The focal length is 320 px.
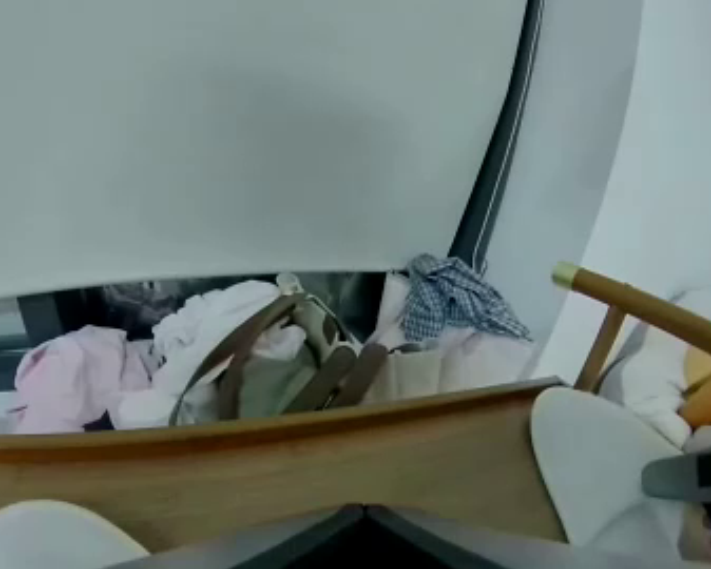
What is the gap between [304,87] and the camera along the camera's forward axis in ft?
1.60

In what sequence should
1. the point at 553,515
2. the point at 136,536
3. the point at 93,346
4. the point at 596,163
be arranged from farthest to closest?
the point at 596,163 > the point at 93,346 > the point at 553,515 > the point at 136,536

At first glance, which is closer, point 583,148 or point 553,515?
point 553,515

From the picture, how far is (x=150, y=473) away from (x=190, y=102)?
0.49 m

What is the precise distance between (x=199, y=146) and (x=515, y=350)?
23.61 inches

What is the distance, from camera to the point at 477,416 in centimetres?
24.4

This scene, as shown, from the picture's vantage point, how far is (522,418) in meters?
0.25

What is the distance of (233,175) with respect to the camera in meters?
0.50

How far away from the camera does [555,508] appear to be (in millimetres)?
161

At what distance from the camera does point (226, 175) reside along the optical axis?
1.617 ft

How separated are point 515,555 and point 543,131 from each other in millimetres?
753

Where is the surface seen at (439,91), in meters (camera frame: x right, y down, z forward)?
(0.159, -0.382, 0.587)

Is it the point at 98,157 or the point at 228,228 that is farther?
the point at 228,228

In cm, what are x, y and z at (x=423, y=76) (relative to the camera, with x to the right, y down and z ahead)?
(12.1, -39.4, 56.1)

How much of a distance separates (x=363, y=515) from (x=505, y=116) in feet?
2.63

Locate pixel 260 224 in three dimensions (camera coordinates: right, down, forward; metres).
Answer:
(-0.164, -0.107, 0.550)

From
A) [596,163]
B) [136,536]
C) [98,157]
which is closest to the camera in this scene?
[136,536]

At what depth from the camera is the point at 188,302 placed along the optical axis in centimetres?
51.0

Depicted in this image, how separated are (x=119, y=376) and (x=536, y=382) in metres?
0.60

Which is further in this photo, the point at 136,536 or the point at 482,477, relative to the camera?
the point at 482,477

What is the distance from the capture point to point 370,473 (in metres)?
0.17

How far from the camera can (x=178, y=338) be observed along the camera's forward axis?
17.45 inches

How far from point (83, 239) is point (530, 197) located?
813mm
